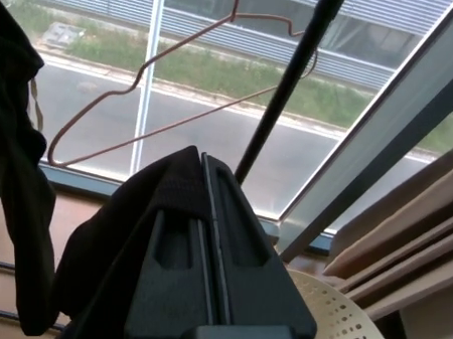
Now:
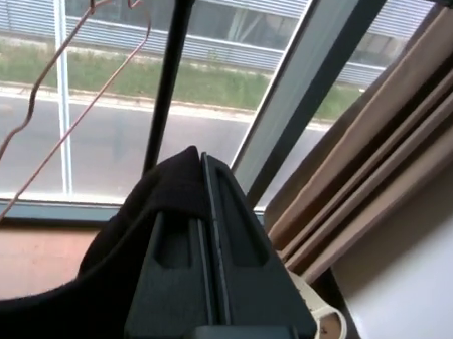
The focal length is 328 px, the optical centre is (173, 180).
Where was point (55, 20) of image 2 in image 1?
[153, 10]
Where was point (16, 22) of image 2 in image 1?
[114, 8]
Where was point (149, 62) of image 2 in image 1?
[233, 61]
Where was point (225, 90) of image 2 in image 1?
[309, 99]
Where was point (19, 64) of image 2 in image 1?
[110, 48]
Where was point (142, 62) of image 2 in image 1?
[226, 60]
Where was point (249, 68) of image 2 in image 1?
[342, 81]
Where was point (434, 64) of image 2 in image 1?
out of view
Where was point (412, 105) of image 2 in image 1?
out of view
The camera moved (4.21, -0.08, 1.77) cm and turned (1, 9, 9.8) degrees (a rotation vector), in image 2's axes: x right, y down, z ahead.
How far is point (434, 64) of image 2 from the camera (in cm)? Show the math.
Same point in image 1: out of view, so can't triangulate
Estimated depth ≈ 80.6 cm
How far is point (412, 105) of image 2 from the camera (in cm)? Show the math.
Same point in image 1: out of view, so can't triangulate
Estimated depth ≈ 87.9 cm
